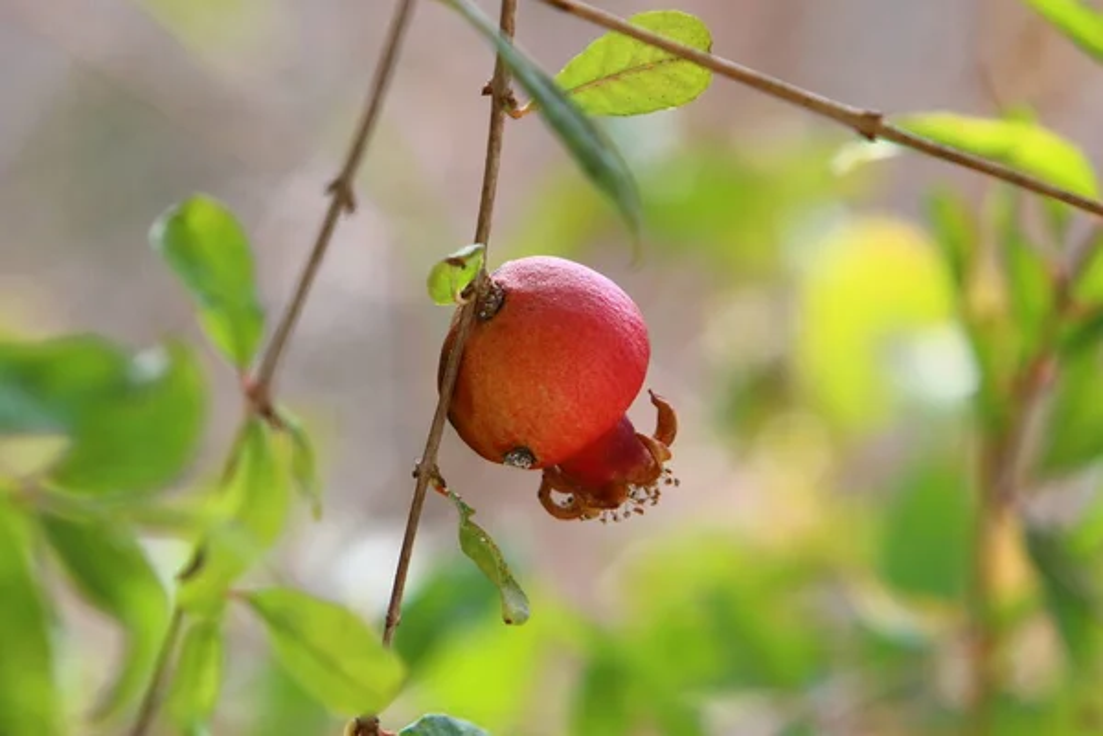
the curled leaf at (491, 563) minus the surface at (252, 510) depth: -0.12 metres
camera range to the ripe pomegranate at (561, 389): 0.36 metres
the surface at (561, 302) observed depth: 0.37 metres
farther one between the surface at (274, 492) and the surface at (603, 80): the surface at (274, 492)
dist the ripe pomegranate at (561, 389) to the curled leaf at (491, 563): 0.03 metres
